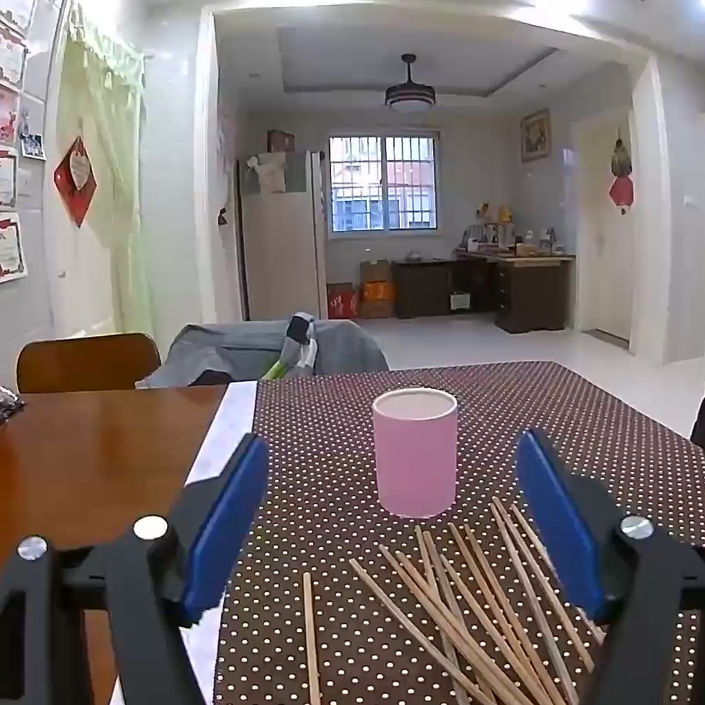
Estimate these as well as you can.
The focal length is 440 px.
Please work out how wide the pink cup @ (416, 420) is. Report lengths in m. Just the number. 0.074
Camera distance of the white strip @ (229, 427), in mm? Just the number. 587
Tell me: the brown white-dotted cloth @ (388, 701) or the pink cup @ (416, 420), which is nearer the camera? brown white-dotted cloth
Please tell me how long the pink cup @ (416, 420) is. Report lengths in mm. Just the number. 131
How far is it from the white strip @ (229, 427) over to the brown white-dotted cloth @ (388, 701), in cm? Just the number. 46.2
